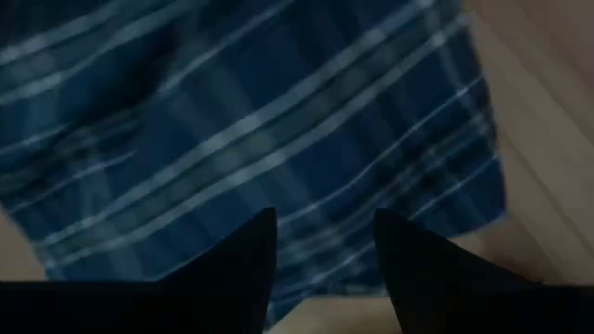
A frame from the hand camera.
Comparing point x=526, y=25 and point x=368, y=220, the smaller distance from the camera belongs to point x=368, y=220.
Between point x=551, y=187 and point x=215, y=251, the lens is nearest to point x=215, y=251.
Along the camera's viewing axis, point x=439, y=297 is 65 millimeters out.
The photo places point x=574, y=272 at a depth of 190 millimeters.
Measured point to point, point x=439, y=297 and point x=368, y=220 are 100 millimeters apart.
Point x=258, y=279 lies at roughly 76 millimeters from the camera.
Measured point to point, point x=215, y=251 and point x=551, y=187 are 219 millimeters apart.
